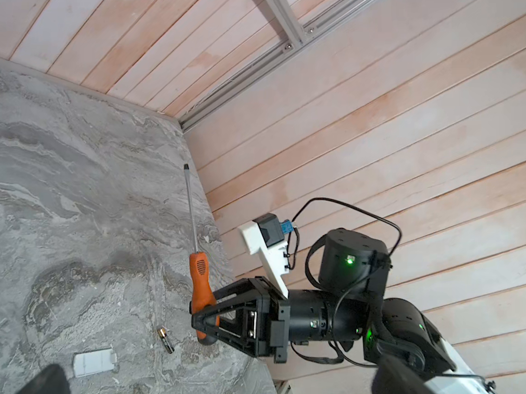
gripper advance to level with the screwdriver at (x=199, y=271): 23.6cm
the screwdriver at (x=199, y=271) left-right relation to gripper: Left
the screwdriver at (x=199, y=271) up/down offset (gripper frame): Down by 15.0cm
